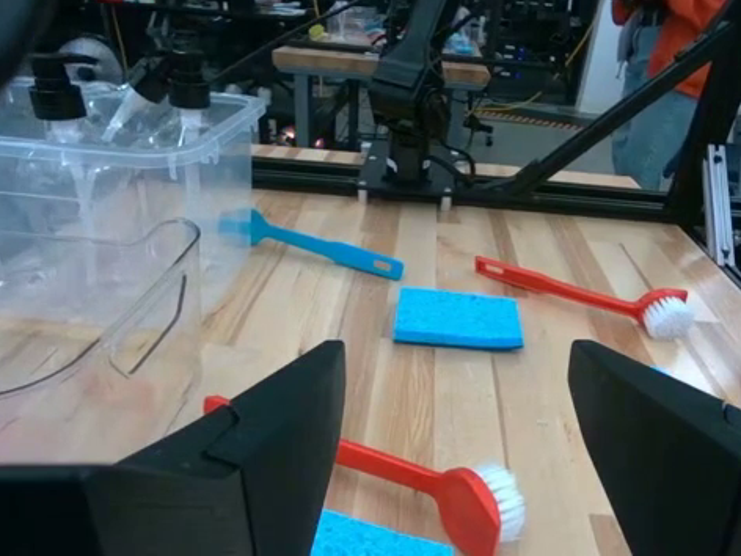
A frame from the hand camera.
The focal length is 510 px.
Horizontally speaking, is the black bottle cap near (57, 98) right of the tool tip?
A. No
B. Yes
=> A
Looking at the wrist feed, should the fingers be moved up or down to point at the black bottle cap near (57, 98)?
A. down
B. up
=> B
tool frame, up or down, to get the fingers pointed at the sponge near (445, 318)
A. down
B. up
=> A
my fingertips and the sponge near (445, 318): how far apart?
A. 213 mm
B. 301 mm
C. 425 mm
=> B
